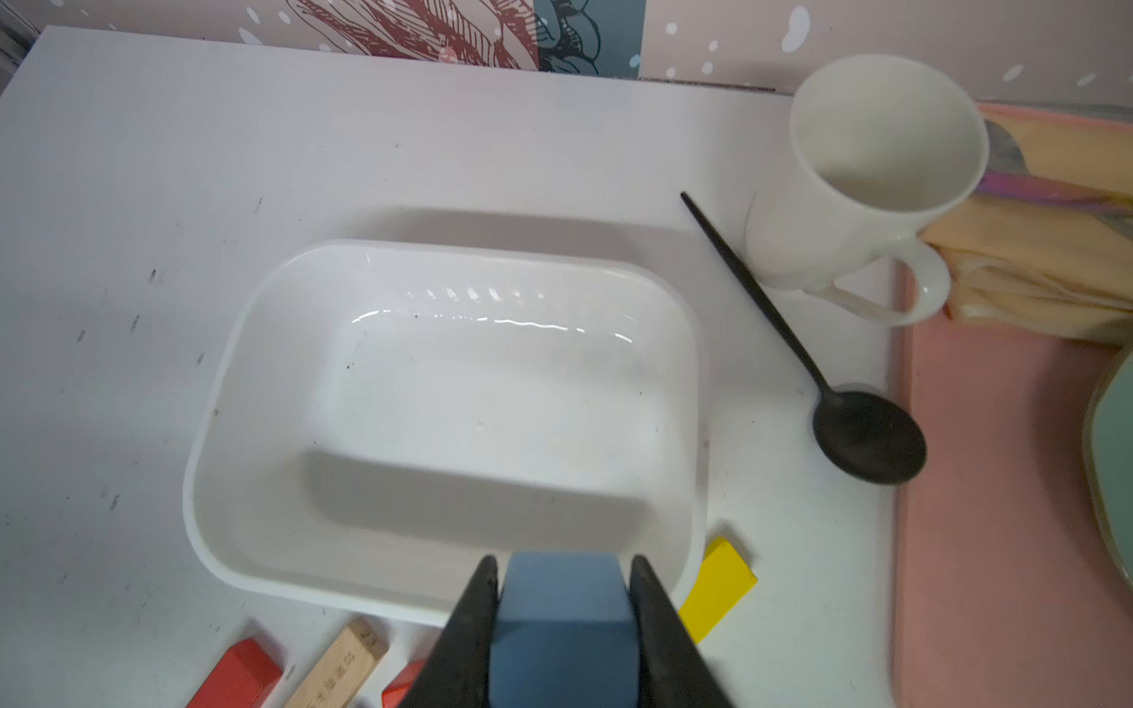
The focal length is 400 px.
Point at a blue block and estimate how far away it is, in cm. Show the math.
Pixel: (564, 638)
Edge pixels: (494, 630), (637, 630)
Size in the image = 637 - 494 = 143 px
Real size ≈ 2.8 cm
Depth = focal length × real size / size in the image = 400 × 2.8 / 143 = 7.8 cm
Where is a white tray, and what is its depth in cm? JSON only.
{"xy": [458, 406], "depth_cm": 25.5}
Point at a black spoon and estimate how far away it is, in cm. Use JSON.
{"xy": [871, 438], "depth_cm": 21.9}
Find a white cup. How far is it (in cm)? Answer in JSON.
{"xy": [883, 158], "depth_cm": 21.0}
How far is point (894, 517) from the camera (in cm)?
22.5
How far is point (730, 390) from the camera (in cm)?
24.9
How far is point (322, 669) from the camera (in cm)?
21.0
